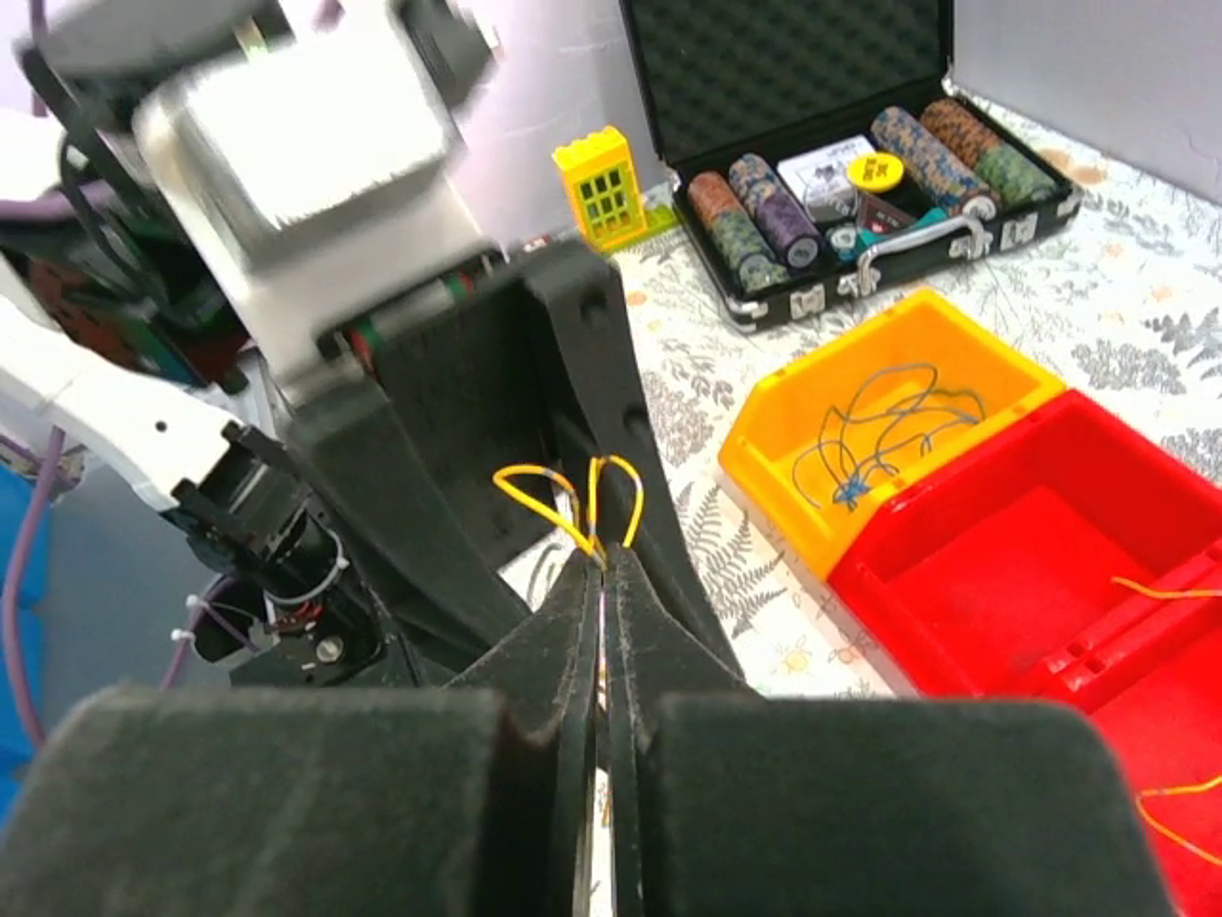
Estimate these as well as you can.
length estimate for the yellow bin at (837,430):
0.182 m
